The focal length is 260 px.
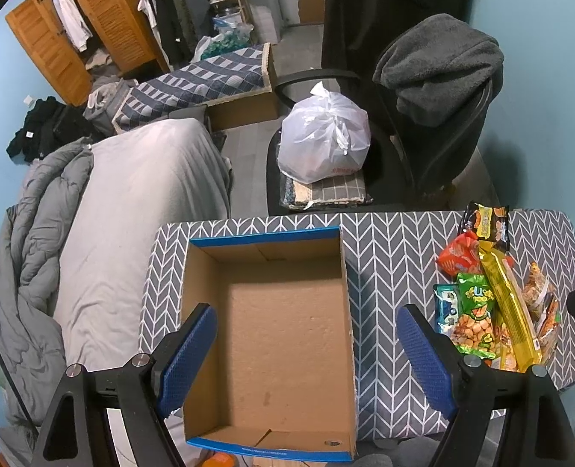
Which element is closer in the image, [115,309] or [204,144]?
[115,309]

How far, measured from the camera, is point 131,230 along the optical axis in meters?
0.874

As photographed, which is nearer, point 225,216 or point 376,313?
point 376,313

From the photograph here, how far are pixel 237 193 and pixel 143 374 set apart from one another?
136.3 centimetres

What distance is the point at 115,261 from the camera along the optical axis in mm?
836

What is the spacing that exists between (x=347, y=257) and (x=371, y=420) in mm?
273

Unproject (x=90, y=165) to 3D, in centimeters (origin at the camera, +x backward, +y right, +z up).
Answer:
(-109.7, -107.5, 36.7)

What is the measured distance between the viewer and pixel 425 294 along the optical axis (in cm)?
37.6

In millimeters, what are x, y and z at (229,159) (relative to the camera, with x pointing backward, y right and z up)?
(-1501, -348, 439)

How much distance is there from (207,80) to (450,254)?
1.548 metres

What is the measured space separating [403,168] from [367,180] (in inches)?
4.93

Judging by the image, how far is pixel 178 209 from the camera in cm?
96.1

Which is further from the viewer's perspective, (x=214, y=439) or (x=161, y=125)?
(x=161, y=125)

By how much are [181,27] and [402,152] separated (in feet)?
5.950

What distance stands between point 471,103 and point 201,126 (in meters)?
1.153

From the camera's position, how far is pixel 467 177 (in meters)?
0.881

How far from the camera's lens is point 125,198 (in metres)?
0.944

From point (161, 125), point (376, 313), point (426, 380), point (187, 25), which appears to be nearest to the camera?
point (426, 380)

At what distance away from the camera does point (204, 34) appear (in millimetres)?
1463

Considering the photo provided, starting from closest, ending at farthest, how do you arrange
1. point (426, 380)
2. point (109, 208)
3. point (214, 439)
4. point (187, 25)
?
point (426, 380)
point (214, 439)
point (109, 208)
point (187, 25)

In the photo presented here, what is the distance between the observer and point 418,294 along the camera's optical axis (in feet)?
1.244

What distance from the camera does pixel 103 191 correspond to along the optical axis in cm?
100.1

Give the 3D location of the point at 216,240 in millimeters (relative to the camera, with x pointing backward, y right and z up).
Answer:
(-368, -102, -10)
